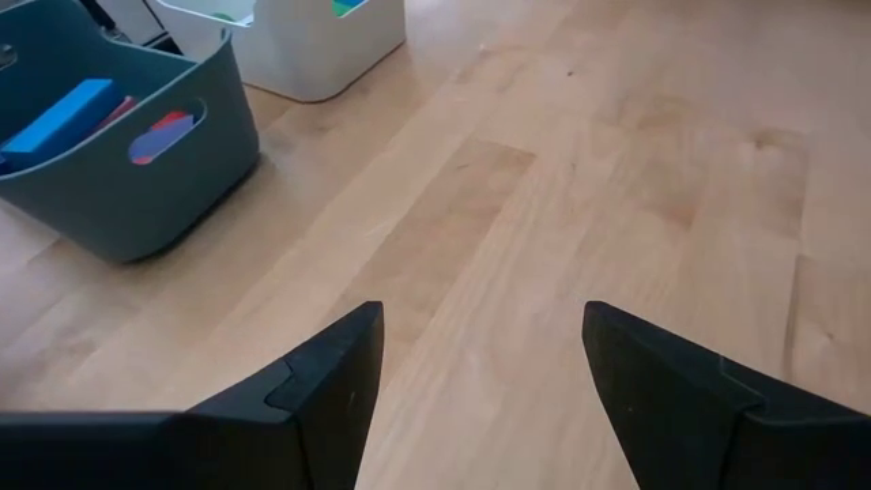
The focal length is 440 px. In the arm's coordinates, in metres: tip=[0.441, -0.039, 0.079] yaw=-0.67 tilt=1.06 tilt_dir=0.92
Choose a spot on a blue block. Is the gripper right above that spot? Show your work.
Blue block: pixel (64, 124)
Spot straight below the gripper: (475, 436)
Offset right in the picture ≈ -0.238 m
Offset up in the picture ≈ 0.174 m
Picture right, in the arm's axes = (cos(yaw), sin(yaw)) = (cos(-0.67), sin(-0.67)) = (0.784, -0.621)
Picture up, in the arm's axes = (-sin(yaw), cos(yaw)) = (0.621, 0.784)
Move = offset right × picture right + offset up × picture up = -0.238 × (0.784, -0.621) + 0.174 × (0.621, 0.784) = (-0.079, 0.284) m
Target = tip + move = (0.441, -0.039) + (-0.079, 0.284) = (0.362, 0.245) m
Length of the move = √((-0.079)² + 0.284²) = 0.295 m
Lined up (within 0.02 m)? 0.295 ≥ 0.02, so no
